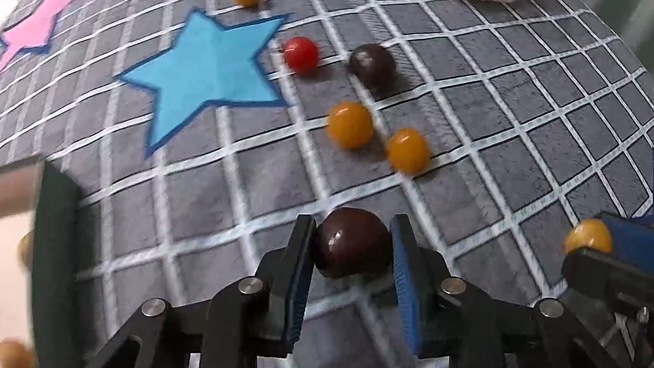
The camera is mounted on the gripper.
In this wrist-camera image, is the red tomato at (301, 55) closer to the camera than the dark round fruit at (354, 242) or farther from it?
farther
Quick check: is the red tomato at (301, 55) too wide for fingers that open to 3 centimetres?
No.
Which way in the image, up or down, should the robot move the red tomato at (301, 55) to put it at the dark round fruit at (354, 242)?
down
